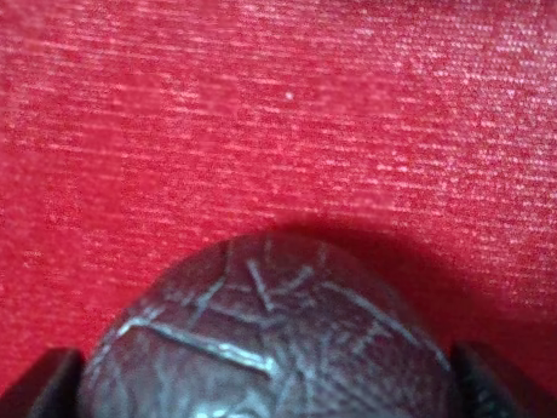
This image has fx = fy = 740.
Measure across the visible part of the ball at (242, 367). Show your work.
Real size ≈ 4.7 cm
Endpoints: (86, 367), (449, 367)
Size in the image = 449 - 86 = 363 px
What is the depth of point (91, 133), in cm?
12.4
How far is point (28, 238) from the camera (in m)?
0.134
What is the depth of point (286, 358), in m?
0.084
